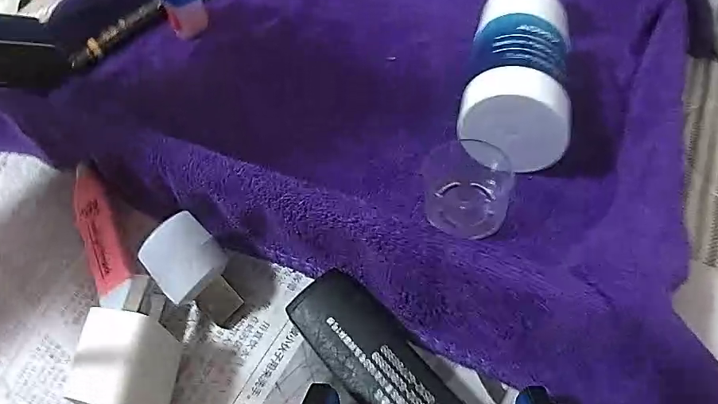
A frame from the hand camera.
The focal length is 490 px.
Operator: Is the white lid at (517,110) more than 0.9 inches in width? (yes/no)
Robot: Yes
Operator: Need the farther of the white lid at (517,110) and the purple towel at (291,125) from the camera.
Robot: The purple towel
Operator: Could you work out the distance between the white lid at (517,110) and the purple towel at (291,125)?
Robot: 3 inches
